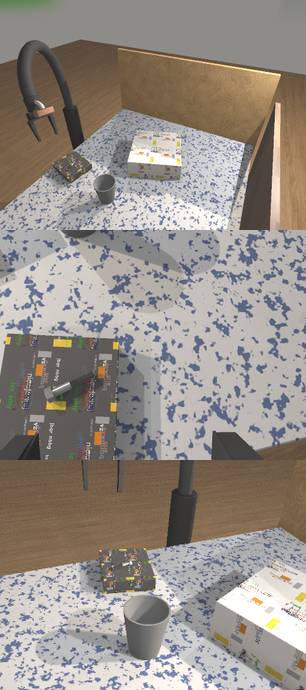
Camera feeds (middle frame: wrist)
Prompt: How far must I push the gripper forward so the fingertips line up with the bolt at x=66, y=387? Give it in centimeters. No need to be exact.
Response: That'd be 15 centimeters.

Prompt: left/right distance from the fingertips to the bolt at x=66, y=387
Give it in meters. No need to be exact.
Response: Should be 0.05 meters to the left.

